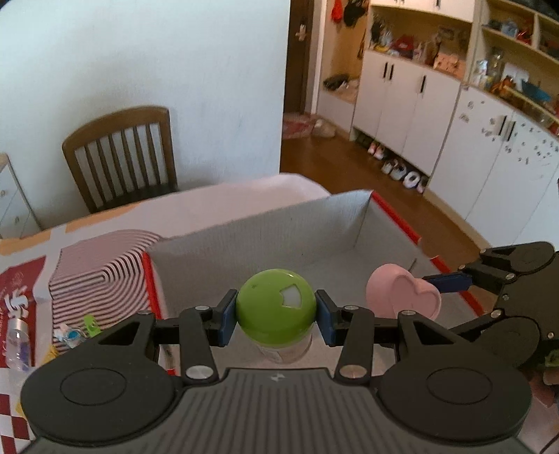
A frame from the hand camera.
Who's closer to the camera, the slatted wooden chair at (122, 157) or pixel (304, 154)? Format: JSON
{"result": "slatted wooden chair at (122, 157)"}
The smooth green dome lid at (276, 302) vs the open grey cardboard box at (279, 227), which is nearer the lens? Format: JSON
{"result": "smooth green dome lid"}
Pixel (468, 98) nearer to the lens than pixel (150, 178)? Format: JSON
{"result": false}
How far away does pixel (82, 102) sit from the point where this was shot in centimeters? Format: JSON
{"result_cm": 69.4}
Work out which of pixel (153, 306) and pixel (89, 271) is closer to the camera. Format: JSON
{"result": "pixel (153, 306)"}
Tell me the distance from the viewpoint to pixel (56, 240). Measure in centimeters. Format: JSON
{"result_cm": 36.2}
